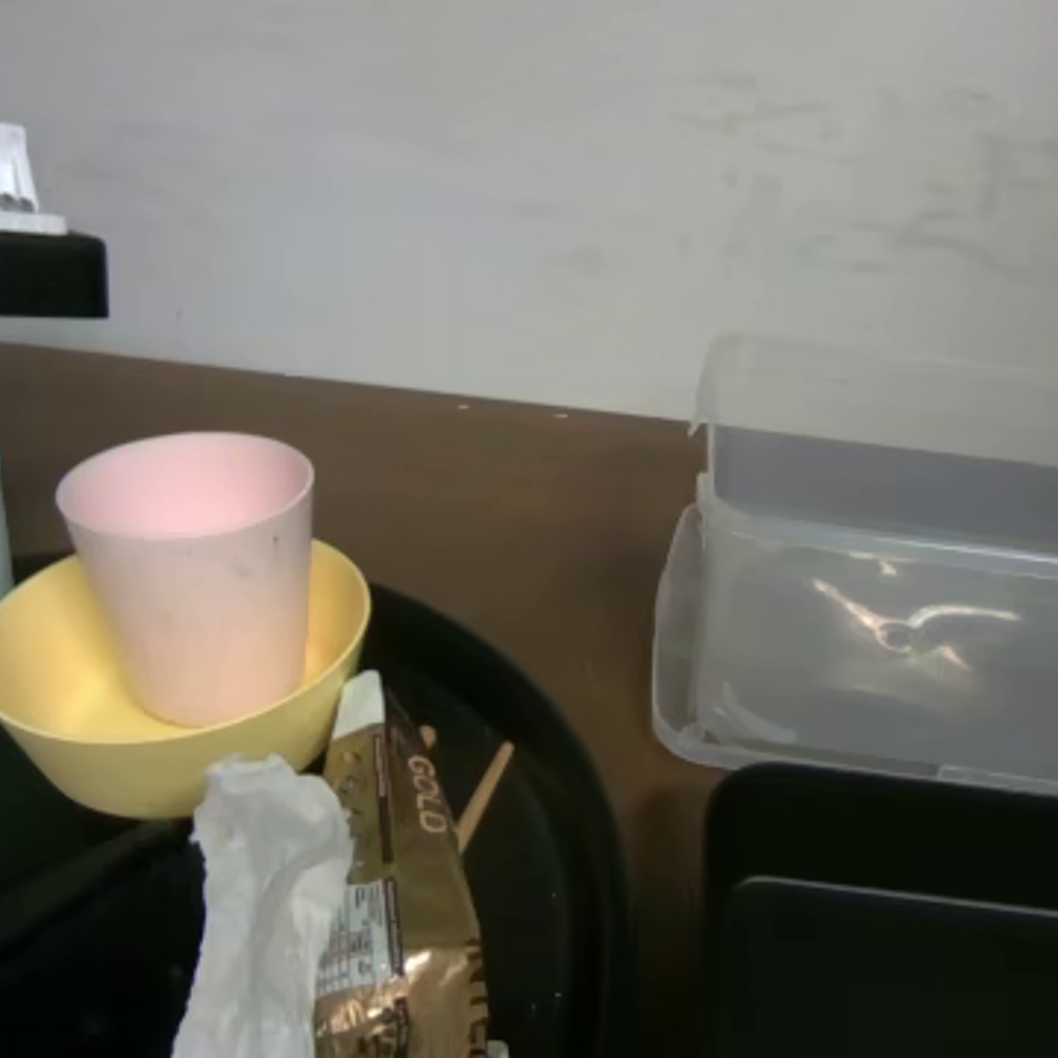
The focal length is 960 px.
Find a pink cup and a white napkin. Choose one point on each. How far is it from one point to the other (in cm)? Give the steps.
Pink cup: pixel (186, 501), depth: about 33.2 cm
White napkin: pixel (271, 839), depth: about 21.9 cm
Difference in the image plane: about 11.0 cm
Depth difference = 33.2 - 21.9 = 11.3 cm
Distance = sqrt(difference in the image plane^2 + depth difference^2) = sqrt(11.0^2 + 11.3^2) = 15.8 cm
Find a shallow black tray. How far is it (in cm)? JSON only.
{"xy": [906, 894], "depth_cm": 30.5}
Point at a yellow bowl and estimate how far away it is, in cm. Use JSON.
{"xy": [121, 759], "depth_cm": 26.4}
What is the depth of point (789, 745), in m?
0.35
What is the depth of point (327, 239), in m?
0.59
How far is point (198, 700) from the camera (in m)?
0.31
